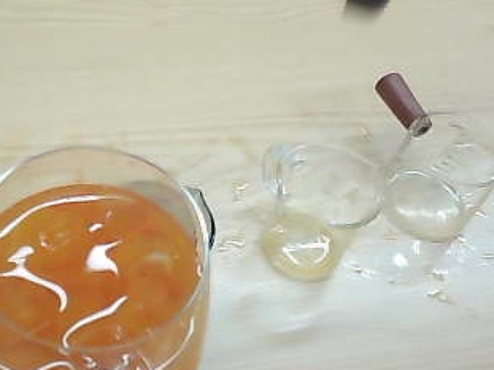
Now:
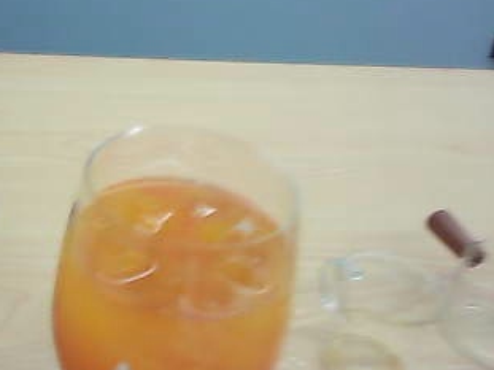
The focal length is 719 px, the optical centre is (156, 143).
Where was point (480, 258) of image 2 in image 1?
[426, 127]
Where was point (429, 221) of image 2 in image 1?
[379, 85]
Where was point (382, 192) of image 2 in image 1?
[334, 39]
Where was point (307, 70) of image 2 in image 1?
out of view
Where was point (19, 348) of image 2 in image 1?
out of view
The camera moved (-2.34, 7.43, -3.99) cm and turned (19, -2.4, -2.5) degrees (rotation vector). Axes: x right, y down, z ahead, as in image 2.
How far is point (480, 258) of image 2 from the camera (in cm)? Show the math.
Match in image 1: (426, 127)
Lens distortion: small
With the camera's turn undone = (426, 127) rotated by (-19, 2.4, 2.5) degrees = (472, 388)
Shift in y = 388 − 258 = 130 px
Pixels from centre = 388 − 143 = 245 px
Depth = (focal length × move down − pixels from centre × move ahead) ÷ shift = (719 × 7.43 − 245 × (-3.99)) ÷ 130 = (5342.17 − (-977.55)) ÷ 130 = 6319.72 ÷ 130 = 48.6 cm
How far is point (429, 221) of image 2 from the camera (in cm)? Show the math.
Match in image 1: (379, 85)
Lens distortion: small
With the camera's turn undone = (379, 85) rotated by (-19, 2.4, 2.5) degrees = (417, 339)
Shift in y = 339 − 221 = 118 px
Pixels from centre = 339 − 143 = 196 px
Depth = (focal length × move down − pixels from centre × move ahead) ÷ shift = (719 × 7.43 − 196 × (-3.99)) ÷ 118 = (5342.17 − (-782.04)) ÷ 118 = 6124.21 ÷ 118 = 51.9 cm
